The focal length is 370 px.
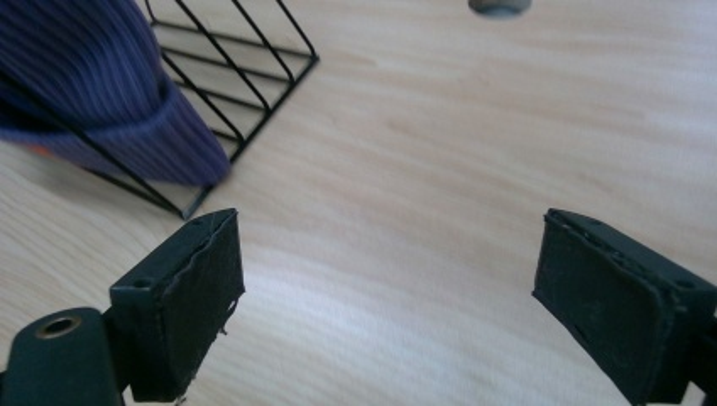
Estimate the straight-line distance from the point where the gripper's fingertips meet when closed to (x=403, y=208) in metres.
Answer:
0.095

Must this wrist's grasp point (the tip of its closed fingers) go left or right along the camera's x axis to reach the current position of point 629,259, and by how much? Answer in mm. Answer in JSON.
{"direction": "right", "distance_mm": 42}

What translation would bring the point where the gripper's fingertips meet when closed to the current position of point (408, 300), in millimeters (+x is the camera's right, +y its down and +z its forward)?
(16, 41, 66)

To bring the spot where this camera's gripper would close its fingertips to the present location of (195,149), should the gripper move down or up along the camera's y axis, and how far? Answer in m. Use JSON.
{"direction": "up", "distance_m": 0.037}

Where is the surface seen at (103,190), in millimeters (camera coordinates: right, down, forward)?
(-170, -8, 245)

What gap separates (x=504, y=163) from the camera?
21.2 cm

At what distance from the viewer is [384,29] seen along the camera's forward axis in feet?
0.976

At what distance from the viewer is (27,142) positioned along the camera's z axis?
213mm

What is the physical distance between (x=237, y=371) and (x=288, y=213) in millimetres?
86

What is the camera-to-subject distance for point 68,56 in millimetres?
171

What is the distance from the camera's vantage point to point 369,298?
0.182 meters

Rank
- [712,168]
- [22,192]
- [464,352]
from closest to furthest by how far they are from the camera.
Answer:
[464,352] → [712,168] → [22,192]

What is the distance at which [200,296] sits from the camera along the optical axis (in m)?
0.075

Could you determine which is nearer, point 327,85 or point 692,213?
point 692,213

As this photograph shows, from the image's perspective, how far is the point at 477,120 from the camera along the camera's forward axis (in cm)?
23.2

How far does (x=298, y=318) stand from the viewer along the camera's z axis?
0.181 m

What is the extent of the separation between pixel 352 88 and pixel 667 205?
7.80 inches

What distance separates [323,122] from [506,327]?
6.55 inches

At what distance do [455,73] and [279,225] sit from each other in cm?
16.1

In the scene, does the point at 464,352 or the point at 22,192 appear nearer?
the point at 464,352

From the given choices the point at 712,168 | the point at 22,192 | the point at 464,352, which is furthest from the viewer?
the point at 22,192

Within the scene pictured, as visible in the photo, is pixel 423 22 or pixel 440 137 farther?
pixel 423 22

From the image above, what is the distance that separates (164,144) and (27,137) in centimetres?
8.2

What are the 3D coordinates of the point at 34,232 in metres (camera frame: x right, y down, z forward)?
(-0.207, 0.019, 0.234)

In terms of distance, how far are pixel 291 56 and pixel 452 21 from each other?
131mm

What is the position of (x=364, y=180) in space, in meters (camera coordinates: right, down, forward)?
(0.004, -0.013, 0.220)

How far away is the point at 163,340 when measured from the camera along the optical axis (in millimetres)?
63
